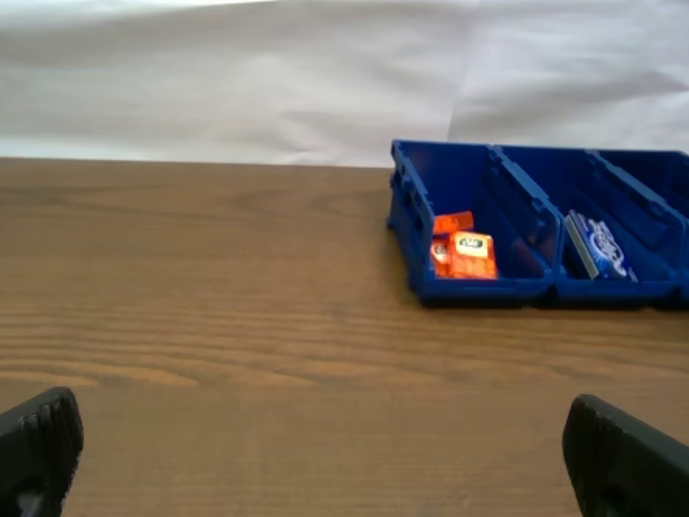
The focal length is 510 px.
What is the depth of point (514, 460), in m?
0.29
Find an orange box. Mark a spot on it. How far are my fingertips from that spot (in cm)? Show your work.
Where the fingertips would meet: pixel (313, 425), depth ≈ 9.6 cm
Orange box: pixel (472, 247), depth ≈ 41.3 cm
Ahead = object depth − fingertip depth = 41.3 − 9.6 = 31.7 cm
Right of the fingertips ≈ 13.1 cm
Down from the fingertips ≈ -2.9 cm
Distance = √(ahead² + right² + down²) = √(31.7² + 13.1² + (-2.9)²) = 34.4 cm
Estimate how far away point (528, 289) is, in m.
0.38
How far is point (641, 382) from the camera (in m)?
0.34
